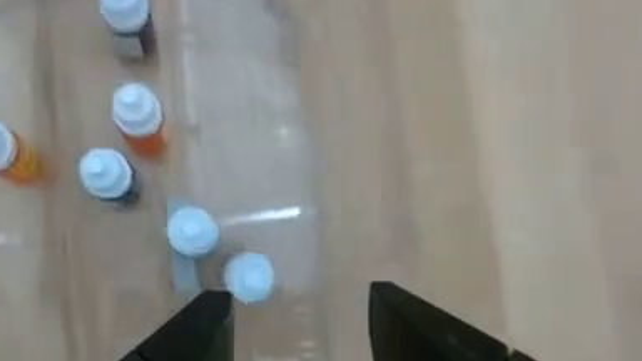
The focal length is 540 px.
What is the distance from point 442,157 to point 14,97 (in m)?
0.190

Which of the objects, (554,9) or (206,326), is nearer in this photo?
(206,326)

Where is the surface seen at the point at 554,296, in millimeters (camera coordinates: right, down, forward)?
(101, 51, 249)

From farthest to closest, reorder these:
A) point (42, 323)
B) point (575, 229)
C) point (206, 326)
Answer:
point (575, 229), point (42, 323), point (206, 326)

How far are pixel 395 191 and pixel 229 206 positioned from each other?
0.073m

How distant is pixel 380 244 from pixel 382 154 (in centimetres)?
4.0

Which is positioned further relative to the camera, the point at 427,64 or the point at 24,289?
the point at 427,64

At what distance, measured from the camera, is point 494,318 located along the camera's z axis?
0.241 m

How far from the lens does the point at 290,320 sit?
0.224 metres

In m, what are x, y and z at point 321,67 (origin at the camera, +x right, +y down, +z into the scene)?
(-0.001, -0.051, 0.248)

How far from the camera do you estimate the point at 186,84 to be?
0.235 meters

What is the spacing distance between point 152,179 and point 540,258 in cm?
17.4

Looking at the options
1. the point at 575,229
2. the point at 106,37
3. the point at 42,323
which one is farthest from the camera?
the point at 575,229

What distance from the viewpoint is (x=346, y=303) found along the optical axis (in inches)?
9.06

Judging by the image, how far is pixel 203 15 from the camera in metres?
0.242

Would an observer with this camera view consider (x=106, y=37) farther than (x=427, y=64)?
No

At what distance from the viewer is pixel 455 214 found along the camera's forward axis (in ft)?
0.811

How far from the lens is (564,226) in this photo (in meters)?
0.256

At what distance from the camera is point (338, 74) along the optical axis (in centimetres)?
25.0

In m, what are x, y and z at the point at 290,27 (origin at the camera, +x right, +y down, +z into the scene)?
(-0.015, -0.069, 0.249)

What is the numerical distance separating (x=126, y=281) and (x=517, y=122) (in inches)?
7.43

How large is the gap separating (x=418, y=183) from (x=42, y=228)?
6.44 inches

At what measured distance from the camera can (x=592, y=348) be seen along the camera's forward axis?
247 mm
